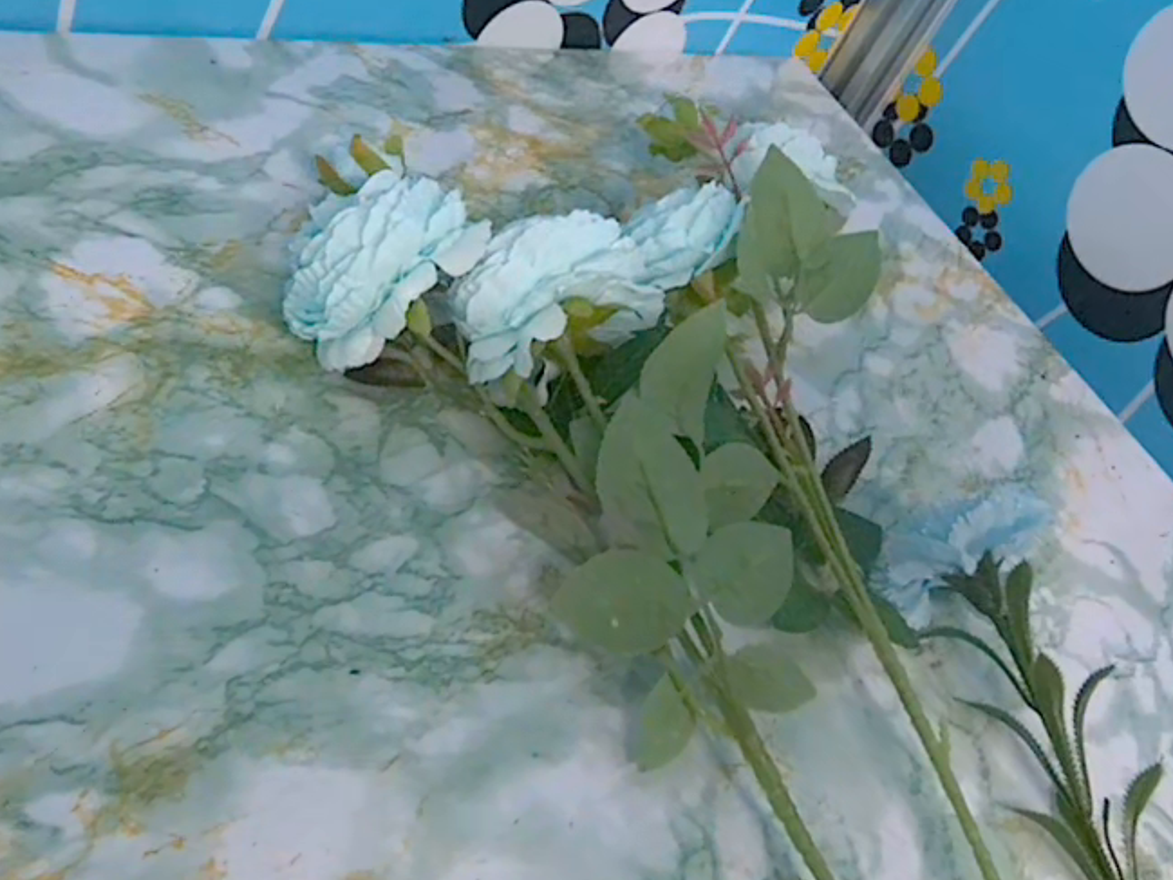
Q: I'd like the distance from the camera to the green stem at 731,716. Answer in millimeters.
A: Approximately 381 mm
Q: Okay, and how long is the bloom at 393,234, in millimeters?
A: Approximately 70 mm
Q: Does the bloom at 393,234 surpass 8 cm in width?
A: No
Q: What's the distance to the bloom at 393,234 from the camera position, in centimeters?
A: Approximately 41.2 cm
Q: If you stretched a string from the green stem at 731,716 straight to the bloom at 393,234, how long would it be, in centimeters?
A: Approximately 18.4 cm
